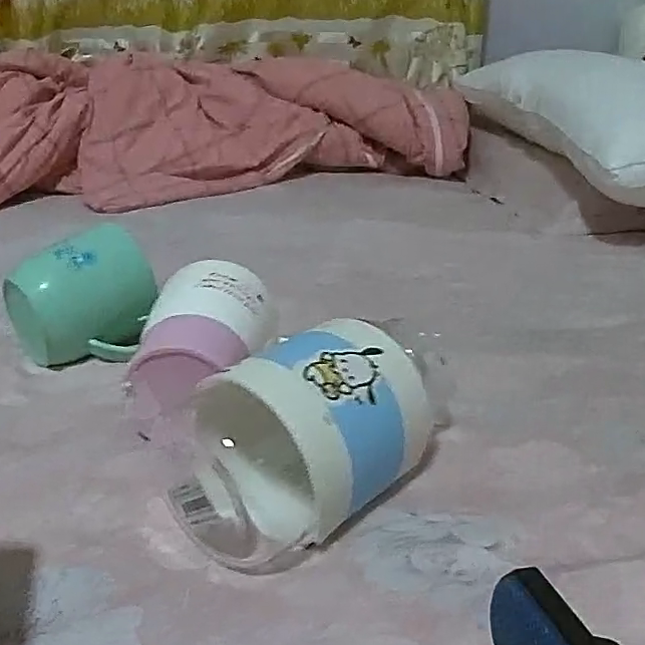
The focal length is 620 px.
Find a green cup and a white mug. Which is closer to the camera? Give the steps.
Green cup: pixel (82, 297), depth ≈ 40.7 cm
White mug: pixel (216, 315), depth ≈ 32.9 cm
Compare the depths: 32.9 < 40.7
Answer: white mug
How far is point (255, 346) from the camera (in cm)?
34.0
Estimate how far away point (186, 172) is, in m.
0.975
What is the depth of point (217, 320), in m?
0.326
